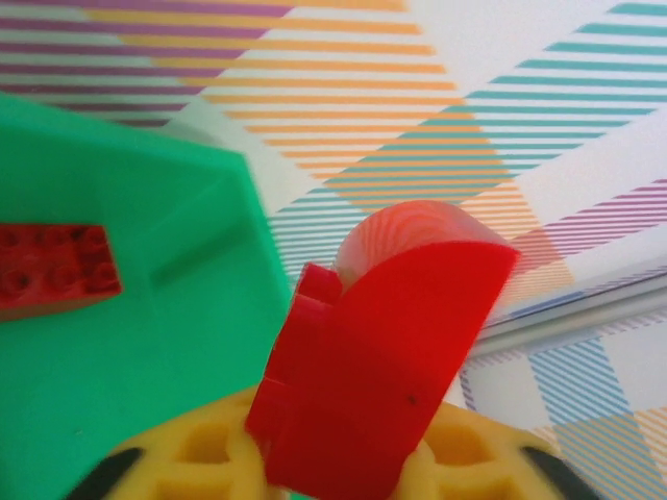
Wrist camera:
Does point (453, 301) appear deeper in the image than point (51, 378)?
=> no
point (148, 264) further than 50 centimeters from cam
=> no
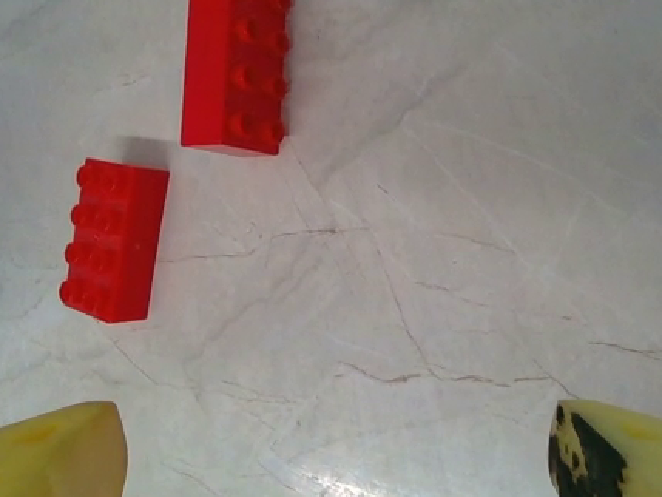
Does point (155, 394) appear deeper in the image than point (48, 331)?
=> no
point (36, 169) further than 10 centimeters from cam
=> yes
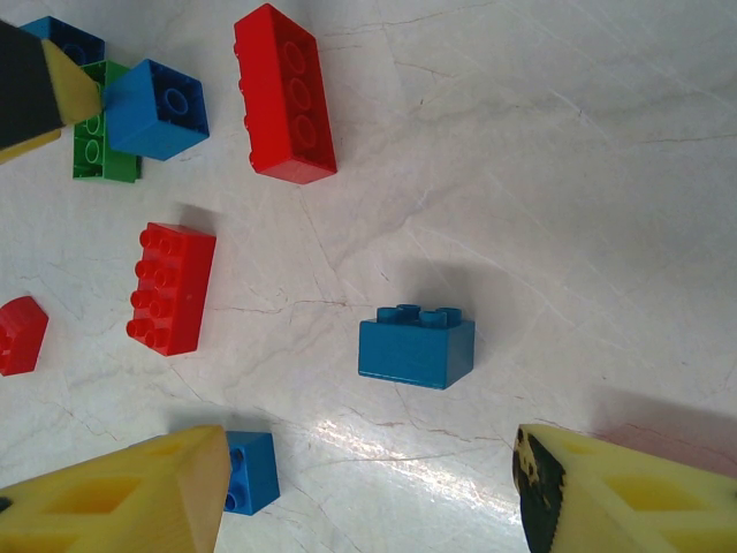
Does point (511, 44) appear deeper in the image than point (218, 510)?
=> yes
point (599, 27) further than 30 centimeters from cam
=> no
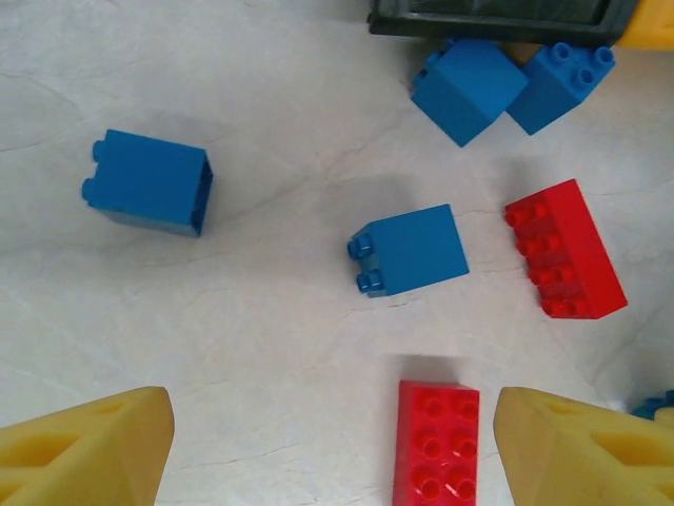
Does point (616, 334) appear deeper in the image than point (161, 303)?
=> yes
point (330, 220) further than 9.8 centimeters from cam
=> yes
